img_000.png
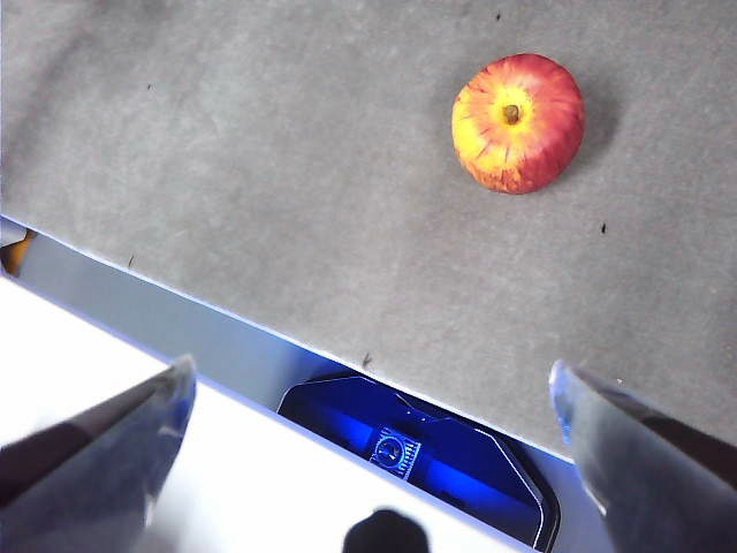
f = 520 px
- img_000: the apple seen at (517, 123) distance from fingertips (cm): 18.7
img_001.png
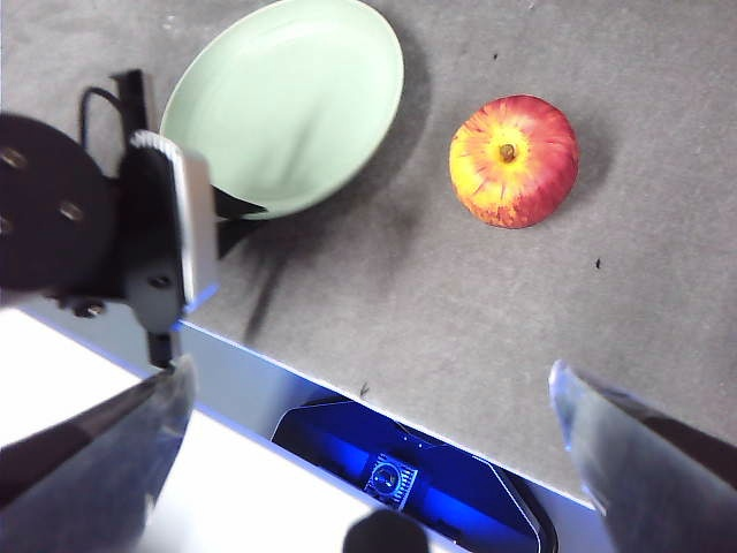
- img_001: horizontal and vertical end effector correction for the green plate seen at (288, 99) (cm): left 7.1; up 5.2
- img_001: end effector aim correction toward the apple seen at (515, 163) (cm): right 7.4; up 2.8
